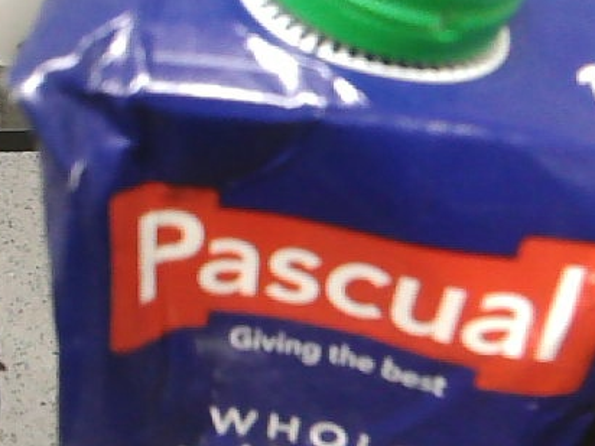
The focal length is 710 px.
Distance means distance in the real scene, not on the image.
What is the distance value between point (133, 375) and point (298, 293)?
0.02 meters

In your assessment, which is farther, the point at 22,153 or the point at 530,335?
the point at 22,153

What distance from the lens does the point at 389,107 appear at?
0.06 meters

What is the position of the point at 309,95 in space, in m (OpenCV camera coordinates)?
(0.001, -0.010, 0.054)

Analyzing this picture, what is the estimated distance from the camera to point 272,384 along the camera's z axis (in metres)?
0.07

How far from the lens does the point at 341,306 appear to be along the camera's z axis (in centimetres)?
6.3

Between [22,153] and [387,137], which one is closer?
[387,137]

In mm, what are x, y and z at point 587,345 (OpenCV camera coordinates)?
(25, 11, 64)

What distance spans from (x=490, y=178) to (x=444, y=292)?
1.1cm

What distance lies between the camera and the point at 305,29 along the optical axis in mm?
58

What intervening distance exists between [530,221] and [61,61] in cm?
3.9

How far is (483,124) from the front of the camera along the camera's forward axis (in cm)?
5.5

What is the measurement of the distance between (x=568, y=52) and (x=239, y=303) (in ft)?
0.12

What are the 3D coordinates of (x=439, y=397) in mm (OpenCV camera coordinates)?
(13, 16, 67)

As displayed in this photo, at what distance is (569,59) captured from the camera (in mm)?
61

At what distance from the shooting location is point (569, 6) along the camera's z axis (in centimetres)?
6.6

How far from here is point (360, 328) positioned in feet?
0.21

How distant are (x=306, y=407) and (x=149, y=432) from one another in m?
0.02

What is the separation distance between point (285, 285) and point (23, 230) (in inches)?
11.58

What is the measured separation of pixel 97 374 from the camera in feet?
0.22

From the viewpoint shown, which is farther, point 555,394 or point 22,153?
point 22,153
